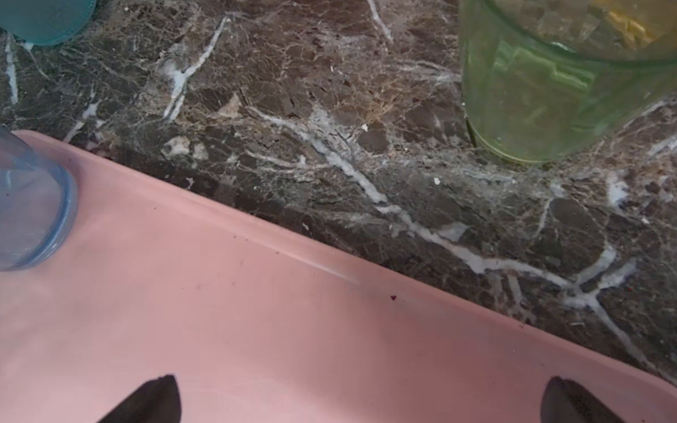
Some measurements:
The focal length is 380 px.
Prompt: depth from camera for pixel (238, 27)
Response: 231 millimeters.

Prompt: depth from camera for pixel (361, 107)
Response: 202 millimeters.

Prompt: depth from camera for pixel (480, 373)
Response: 159 millimeters.

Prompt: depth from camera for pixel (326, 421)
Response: 167 millimeters.

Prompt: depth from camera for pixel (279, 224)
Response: 195 millimeters.

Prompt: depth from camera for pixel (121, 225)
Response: 209 millimeters.

